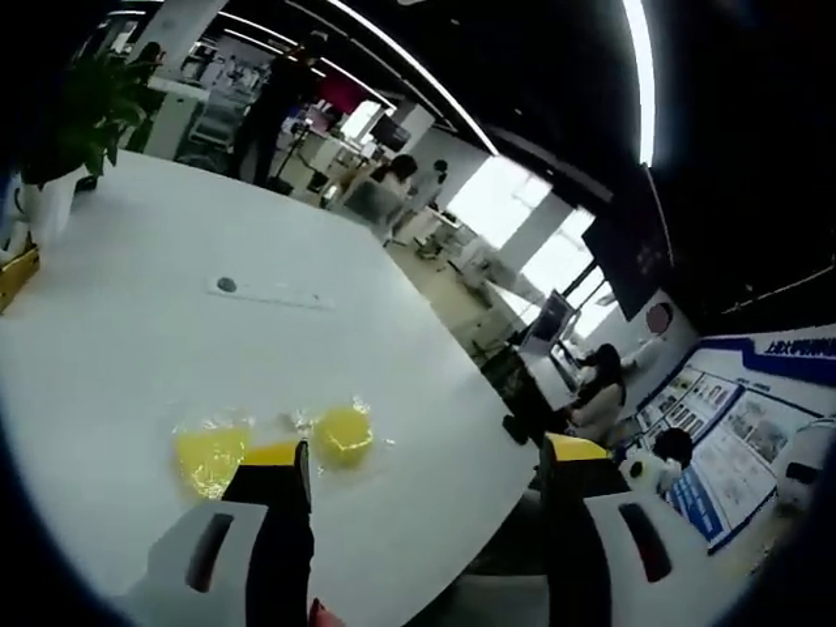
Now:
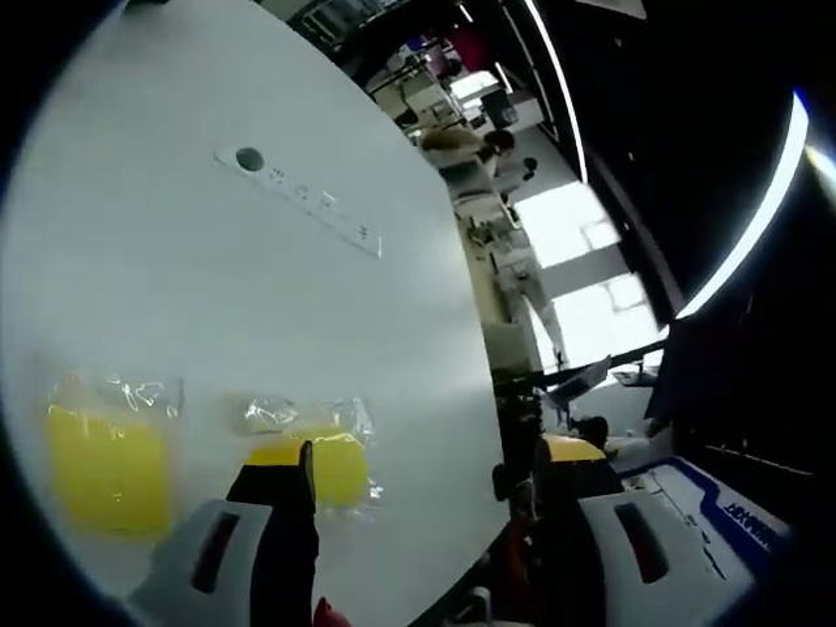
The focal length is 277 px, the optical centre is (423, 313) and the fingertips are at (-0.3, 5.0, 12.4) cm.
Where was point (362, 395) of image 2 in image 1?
[359, 393]
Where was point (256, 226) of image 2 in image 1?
[251, 321]
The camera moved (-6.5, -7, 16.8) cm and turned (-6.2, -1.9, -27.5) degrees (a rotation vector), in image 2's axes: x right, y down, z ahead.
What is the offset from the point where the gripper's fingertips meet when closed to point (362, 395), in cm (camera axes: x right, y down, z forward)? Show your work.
Match in image 1: (359, 393)
Lens distortion: small
With the camera's turn undone = (359, 393) rotated by (6.2, 1.9, 27.5) degrees = (347, 327)
Parallax in y = 327 - 395 = -68 px
Pixels from centre = 327 - 313 = 14 px
Depth = (focal length × move down - pixels from centre × move ahead) / parallax = (277 × (-7) - 14 × 16.8) / (-68) = (-1939 - 235.2) / (-68) = -2174.2 / (-68) = 32.0 cm
Right of the camera ≈ -7.4 cm
Down from the camera ≈ 9.9 cm
From the fingertips = (right, down, depth) - fingertips = (-7.4, 9.9, 32.0) - (-0.3, 5.0, 12.4) = (-7.1, 4.9, 19.6) cm
If I closed now, would that point be between the fingertips? no
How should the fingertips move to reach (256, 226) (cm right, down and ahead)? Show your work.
Match in image 1: (251, 321)
Lens distortion: too large to triangulate
Estimated depth ≈ 24.4 cm
Right of the camera ≈ -17.6 cm
Down from the camera ≈ -9.2 cm
From the fingertips = (right, down, depth) - fingertips = (-17.6, -9.2, 24.4) - (-0.3, 5.0, 12.4) = (-17.3, -14.2, 12.0) cm
If I closed now, would that point be between the fingertips? no
